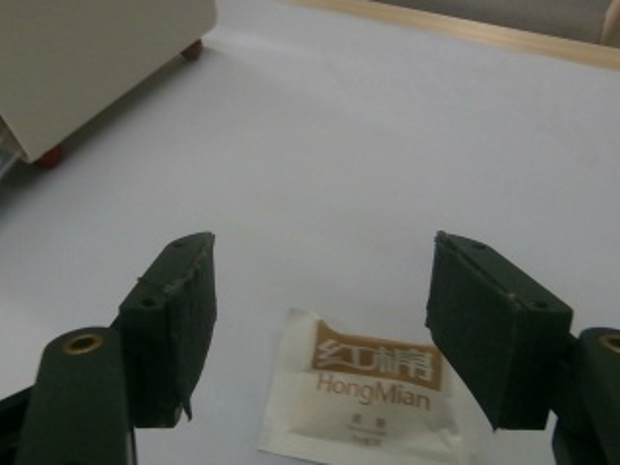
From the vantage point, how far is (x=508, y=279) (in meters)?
0.08

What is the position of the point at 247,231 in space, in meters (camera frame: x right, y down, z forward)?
(-0.030, 0.000, 0.196)

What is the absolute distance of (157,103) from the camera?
25.4cm

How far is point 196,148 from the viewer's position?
0.753 feet

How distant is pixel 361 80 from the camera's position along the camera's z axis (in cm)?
27.3

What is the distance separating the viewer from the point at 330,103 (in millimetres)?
257

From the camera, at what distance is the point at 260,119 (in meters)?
0.25

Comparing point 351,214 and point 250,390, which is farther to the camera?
point 351,214

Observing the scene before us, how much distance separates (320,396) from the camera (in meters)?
0.15

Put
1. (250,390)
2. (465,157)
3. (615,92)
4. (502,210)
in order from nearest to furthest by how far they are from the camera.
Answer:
(250,390) < (502,210) < (465,157) < (615,92)

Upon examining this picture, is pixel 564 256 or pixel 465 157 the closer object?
pixel 564 256

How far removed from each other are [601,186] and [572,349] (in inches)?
7.25

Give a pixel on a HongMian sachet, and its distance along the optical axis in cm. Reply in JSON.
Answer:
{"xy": [369, 394], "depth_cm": 14.4}

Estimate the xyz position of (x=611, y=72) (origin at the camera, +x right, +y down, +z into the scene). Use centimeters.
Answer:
(19.3, -10.3, 28.2)

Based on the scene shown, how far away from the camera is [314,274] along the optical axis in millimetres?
183

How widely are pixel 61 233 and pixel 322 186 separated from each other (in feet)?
0.42

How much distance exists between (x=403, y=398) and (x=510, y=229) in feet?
0.34
